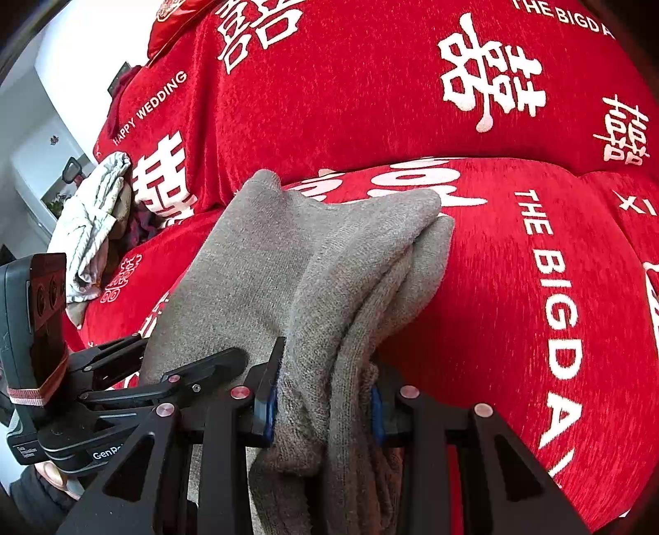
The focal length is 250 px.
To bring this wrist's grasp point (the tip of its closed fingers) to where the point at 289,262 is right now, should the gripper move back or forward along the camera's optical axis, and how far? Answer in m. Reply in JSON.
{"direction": "forward", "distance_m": 0.047}

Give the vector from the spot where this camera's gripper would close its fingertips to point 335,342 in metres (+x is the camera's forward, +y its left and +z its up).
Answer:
(-0.037, -0.003, 0.014)

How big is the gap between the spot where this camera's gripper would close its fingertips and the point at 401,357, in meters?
0.069

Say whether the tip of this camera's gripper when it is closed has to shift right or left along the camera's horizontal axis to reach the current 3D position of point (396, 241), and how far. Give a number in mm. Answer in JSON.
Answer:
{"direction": "right", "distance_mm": 32}

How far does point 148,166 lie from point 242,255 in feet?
2.473

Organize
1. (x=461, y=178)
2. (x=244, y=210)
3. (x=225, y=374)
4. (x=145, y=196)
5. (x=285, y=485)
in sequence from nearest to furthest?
(x=285, y=485)
(x=225, y=374)
(x=244, y=210)
(x=461, y=178)
(x=145, y=196)

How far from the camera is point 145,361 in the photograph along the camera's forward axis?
136 mm

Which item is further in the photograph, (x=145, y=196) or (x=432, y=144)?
(x=145, y=196)

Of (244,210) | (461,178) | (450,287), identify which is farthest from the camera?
(461,178)

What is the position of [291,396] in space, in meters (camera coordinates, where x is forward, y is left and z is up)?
(0.082, 0.011, -0.041)

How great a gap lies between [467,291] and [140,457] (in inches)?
8.75

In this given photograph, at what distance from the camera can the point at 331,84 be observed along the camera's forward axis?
0.324 m

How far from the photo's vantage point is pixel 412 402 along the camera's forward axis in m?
0.071

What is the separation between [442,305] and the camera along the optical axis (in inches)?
7.15

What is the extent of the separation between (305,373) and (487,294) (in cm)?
16.4

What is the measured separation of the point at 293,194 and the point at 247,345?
6.74 inches

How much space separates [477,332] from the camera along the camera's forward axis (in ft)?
0.514

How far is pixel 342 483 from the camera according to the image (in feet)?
0.213

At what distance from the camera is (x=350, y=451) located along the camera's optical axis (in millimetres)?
70

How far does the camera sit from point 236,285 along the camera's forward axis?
161 mm

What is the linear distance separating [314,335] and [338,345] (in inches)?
0.40

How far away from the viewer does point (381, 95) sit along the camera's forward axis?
1.018 ft

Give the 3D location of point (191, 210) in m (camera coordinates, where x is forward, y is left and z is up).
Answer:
(0.649, 0.383, 0.207)

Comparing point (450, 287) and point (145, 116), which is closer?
point (450, 287)

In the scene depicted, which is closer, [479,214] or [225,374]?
[225,374]

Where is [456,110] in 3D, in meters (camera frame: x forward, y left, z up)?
(0.280, -0.204, 0.260)
